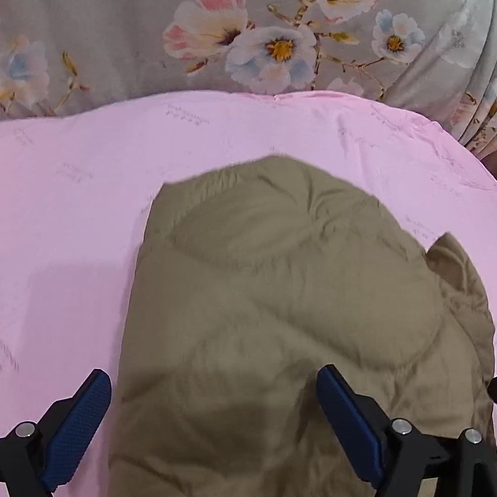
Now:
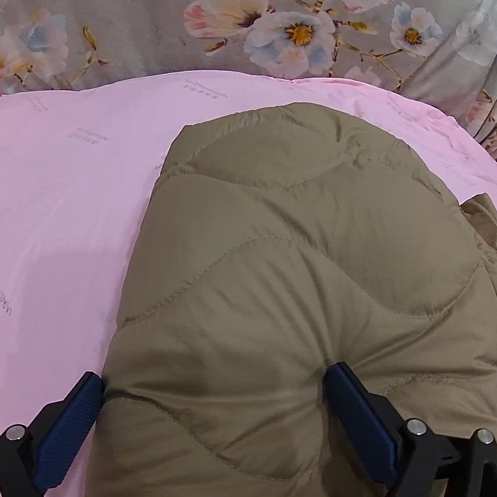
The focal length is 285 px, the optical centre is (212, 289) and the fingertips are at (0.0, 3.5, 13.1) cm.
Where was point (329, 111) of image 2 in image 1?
[303, 167]
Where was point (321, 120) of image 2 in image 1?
[295, 180]
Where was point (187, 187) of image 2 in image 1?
[168, 265]
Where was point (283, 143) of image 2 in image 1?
[256, 214]
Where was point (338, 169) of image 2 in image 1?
[306, 244]
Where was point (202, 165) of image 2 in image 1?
[181, 240]
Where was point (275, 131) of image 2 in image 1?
[249, 198]
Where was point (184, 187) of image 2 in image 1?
[164, 265]
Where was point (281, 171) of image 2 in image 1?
[252, 250]
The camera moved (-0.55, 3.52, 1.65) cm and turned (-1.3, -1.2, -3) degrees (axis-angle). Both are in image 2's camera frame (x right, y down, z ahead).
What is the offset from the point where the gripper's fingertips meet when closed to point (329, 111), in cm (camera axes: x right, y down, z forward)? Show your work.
In image 1: (303, 167)
Lens distortion: too large to triangulate
Depth: about 16.9 cm
Right of the camera: about 8.7 cm
Down from the camera: about -13.2 cm
From the fingertips = (right, down, depth) - fingertips = (8.7, -13.2, 16.9) - (0.0, 3.5, 13.1) = (8.7, -16.7, 3.8) cm
Would the fingertips close on that exact spot? no
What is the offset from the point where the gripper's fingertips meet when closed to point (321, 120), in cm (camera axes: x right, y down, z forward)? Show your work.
In image 1: (295, 180)
Lens distortion: too large to triangulate
Depth: about 16.1 cm
Right of the camera: about 7.5 cm
Down from the camera: about -11.6 cm
From the fingertips = (right, down, depth) - fingertips = (7.5, -11.6, 16.1) - (0.0, 3.5, 13.1) = (7.5, -15.1, 3.0) cm
Would the fingertips close on that exact spot? no
